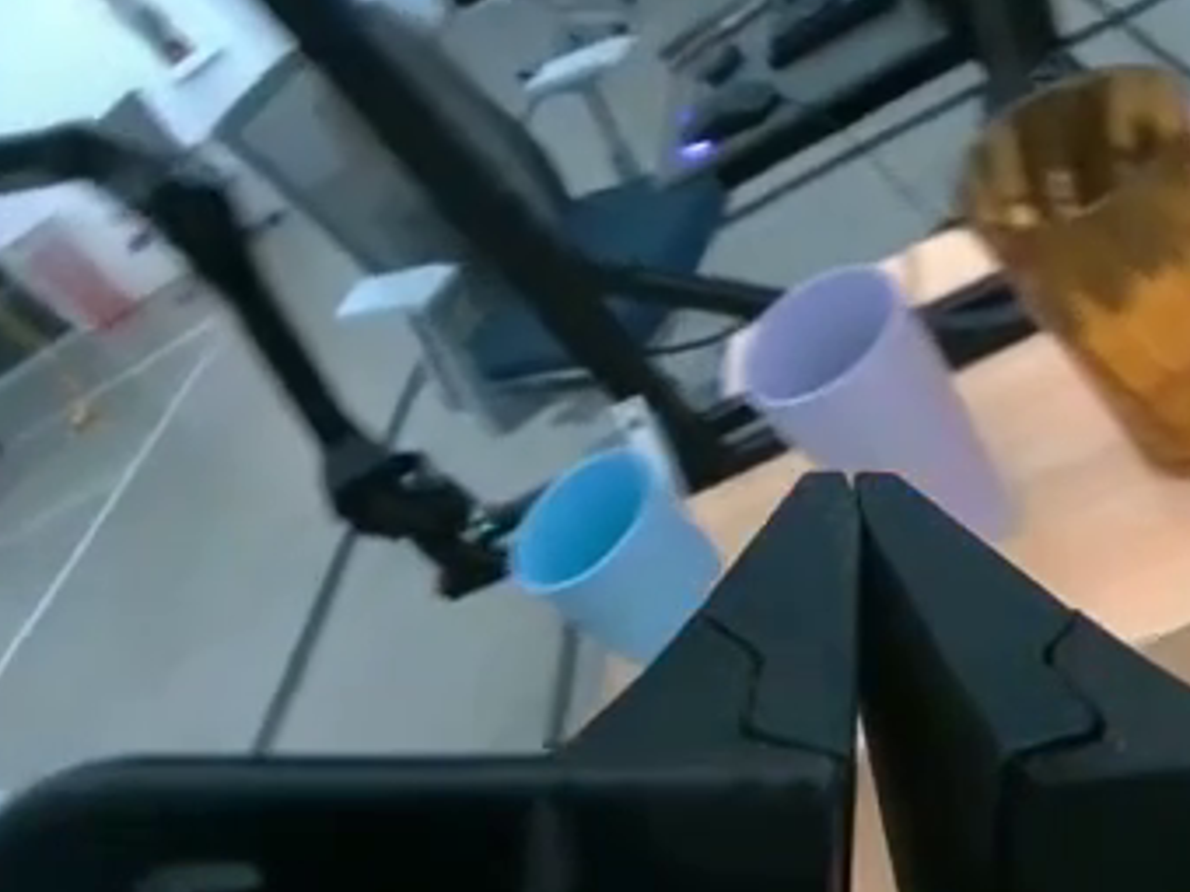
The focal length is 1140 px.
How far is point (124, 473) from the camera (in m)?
4.297
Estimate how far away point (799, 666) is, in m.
0.067
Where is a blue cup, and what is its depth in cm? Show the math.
Location: (614, 557)
Edges: (566, 613), (671, 490)
Size in the image = √((671 − 566)² + (613 − 490)²) = 162 px
True size ≈ 7.0 cm
Distance = focal length × true size / size in the image = 1140 × 7.0 / 162 = 49.3 cm
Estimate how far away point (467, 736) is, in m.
2.139
